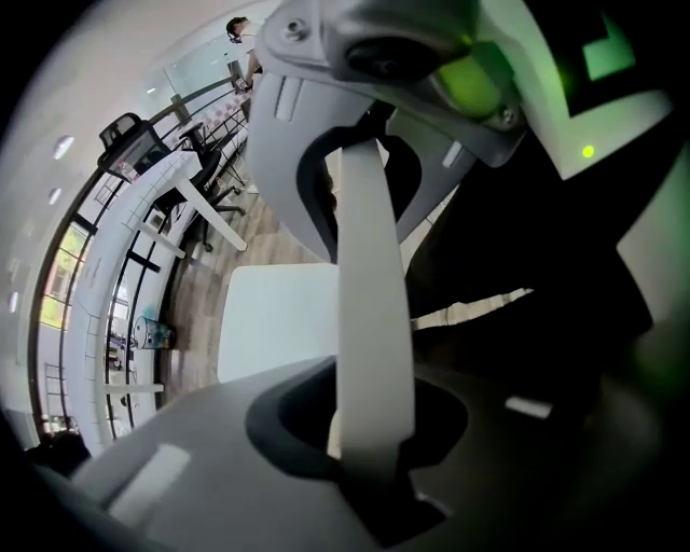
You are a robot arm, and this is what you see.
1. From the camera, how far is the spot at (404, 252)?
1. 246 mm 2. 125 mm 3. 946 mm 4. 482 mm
3.
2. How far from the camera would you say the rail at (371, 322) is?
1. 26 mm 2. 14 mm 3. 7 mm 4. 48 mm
4.
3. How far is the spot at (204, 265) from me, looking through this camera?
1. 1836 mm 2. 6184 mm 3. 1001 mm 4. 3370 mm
3.
